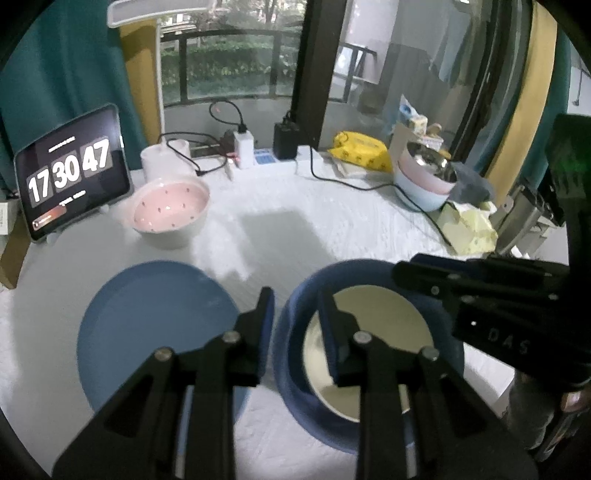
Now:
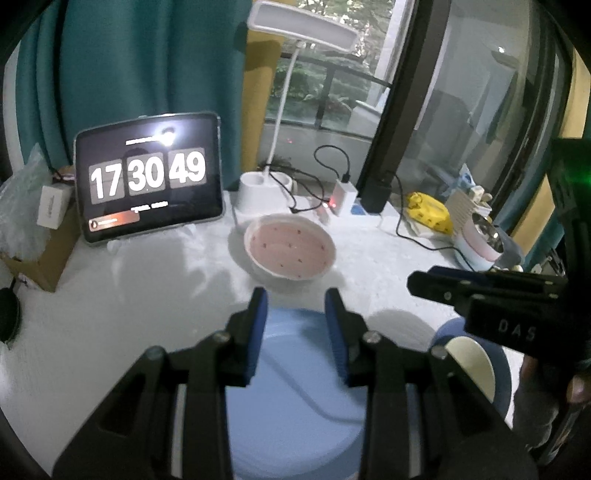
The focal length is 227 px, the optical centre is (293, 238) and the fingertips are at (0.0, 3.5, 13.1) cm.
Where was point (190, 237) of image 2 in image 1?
[105, 217]
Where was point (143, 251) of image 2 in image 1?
[72, 237]
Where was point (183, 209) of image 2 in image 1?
[97, 193]
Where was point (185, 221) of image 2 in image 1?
[101, 204]
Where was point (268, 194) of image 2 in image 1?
[165, 162]
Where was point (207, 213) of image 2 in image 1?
[117, 192]
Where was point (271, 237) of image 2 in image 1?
[164, 200]
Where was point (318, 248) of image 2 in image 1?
[202, 201]
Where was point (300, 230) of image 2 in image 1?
[188, 188]
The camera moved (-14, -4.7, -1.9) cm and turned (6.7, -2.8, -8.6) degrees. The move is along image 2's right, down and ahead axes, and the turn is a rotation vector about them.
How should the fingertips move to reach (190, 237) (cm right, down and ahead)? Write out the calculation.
Same point in image 1: (105, 217)
Lens distortion: too large to triangulate
Depth by eye ≈ 32.5 cm
Right of the camera ≈ -16.1 cm
Down from the camera ≈ -0.1 cm
Offset = (right, down, depth) − fingertips = (-16.1, -0.1, 32.5) − (0.0, 3.5, 13.1) = (-16.1, -3.6, 19.4) cm
Between the fingers? no
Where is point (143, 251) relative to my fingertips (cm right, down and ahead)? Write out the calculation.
Same point in image 1: (72, 237)
Lens distortion: too large to triangulate
Depth by eye ≈ 28.1 cm
Right of the camera ≈ -22.3 cm
Down from the camera ≈ 1.9 cm
Offset = (right, down, depth) − fingertips = (-22.3, 1.9, 28.1) − (0.0, 3.5, 13.1) = (-22.3, -1.6, 15.0) cm
Between the fingers? no
